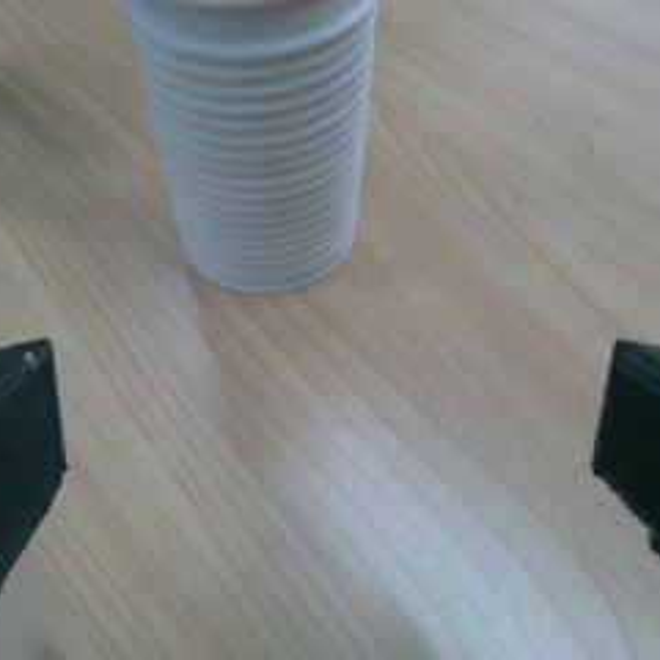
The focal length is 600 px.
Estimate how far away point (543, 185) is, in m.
0.254
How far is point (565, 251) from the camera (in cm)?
23.4
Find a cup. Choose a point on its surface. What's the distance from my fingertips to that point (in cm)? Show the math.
Where the fingertips would meet: at (321, 364), depth ≈ 11.2 cm
Cup: at (251, 64), depth ≈ 15.3 cm
Forward = object depth - fingertip depth = 15.3 - 11.2 = 4.1 cm
Right of the fingertips ≈ -1.4 cm
Down from the fingertips ≈ -7.4 cm
Total distance = √(forward² + right² + down²) = √(4.1² + (-1.4)² + (-7.4)²) = 8.6 cm
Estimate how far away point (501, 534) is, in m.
0.175
